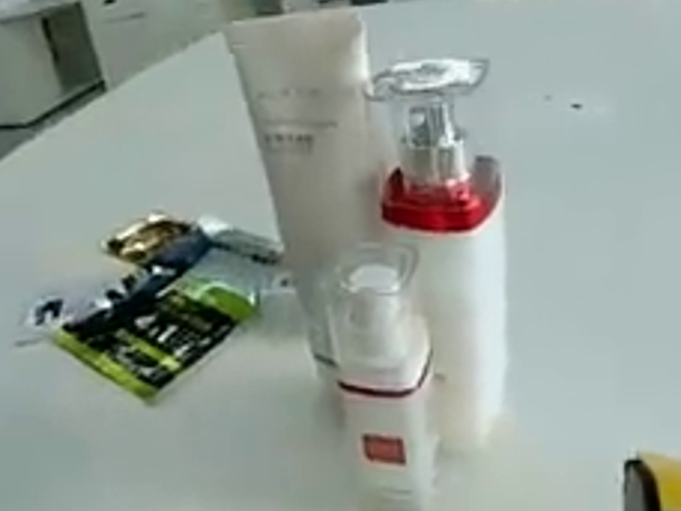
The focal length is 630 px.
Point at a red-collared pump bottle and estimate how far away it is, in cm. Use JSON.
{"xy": [440, 189], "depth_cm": 20.3}
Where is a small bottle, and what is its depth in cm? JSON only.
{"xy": [380, 339], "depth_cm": 18.6}
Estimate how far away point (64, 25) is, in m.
3.801
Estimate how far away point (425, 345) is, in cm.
19.8
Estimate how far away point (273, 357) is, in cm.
34.1
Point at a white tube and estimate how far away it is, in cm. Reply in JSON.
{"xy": [300, 64], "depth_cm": 22.2}
